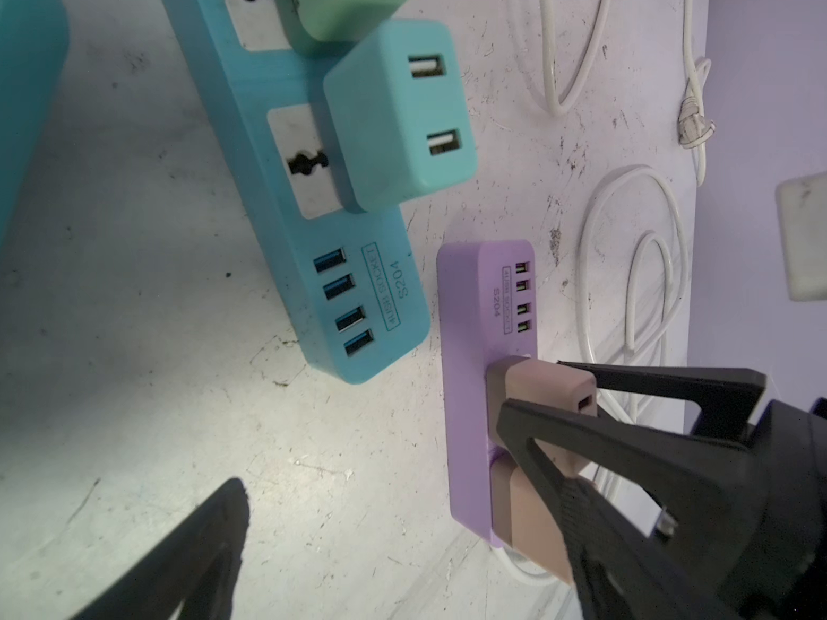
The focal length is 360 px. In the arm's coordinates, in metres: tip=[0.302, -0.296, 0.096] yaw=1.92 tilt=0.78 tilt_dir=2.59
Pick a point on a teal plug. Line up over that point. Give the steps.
Teal plug: pixel (393, 88)
Spot straight below the gripper: (296, 420)
Error right in the picture ≈ -0.005 m, ignoring height (the point only appears right of the landing spot because of the viewpoint)
Error up in the picture ≈ 0.101 m
Picture right, in the arm's axes = (cos(yaw), sin(yaw)) = (cos(1.92), sin(1.92)) = (-0.342, 0.940)
Picture up, in the arm's axes = (-sin(yaw), cos(yaw)) = (-0.940, -0.342)
Move = error right × picture right + error up × picture up = -0.005 × (-0.342, 0.940) + 0.101 × (-0.940, -0.342) = (-0.093, -0.039) m
New position = tip + move = (0.302, -0.296) + (-0.093, -0.039) = (0.209, -0.335) m
Length of the move = √((-0.093)² + (-0.039)²) = 0.101 m
Lined up already (within 0.02 m)? 0.101 ≥ 0.02, so no
